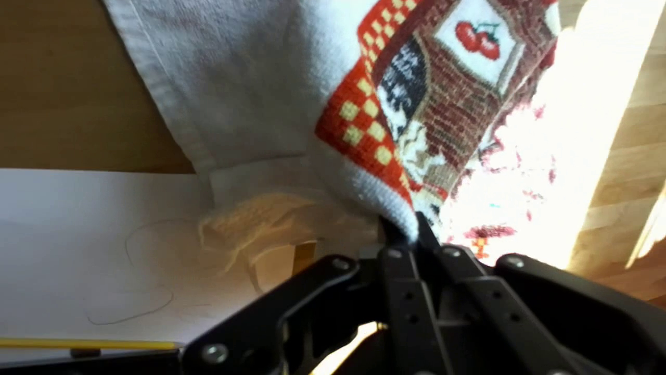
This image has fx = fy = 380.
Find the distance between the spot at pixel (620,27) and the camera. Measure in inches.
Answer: 11.8
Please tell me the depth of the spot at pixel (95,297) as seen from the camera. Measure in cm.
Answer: 32.5
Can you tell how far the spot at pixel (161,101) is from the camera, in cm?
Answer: 25.9
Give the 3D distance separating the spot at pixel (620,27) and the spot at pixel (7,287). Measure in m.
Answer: 0.526
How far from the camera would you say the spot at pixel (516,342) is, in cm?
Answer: 7.9
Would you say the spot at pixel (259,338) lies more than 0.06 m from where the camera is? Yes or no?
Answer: Yes
